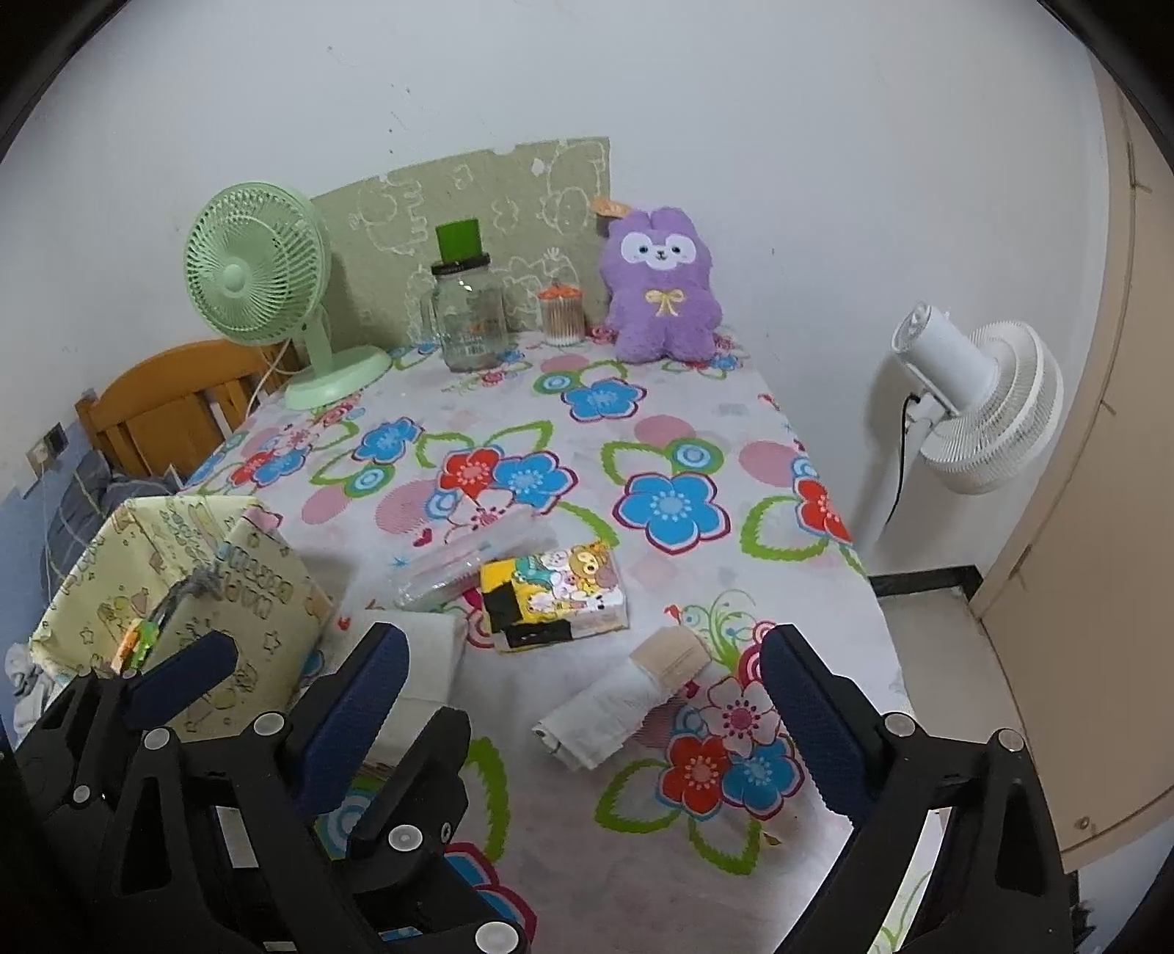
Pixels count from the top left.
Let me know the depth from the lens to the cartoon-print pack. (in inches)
9.3
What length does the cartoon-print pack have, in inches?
2.8
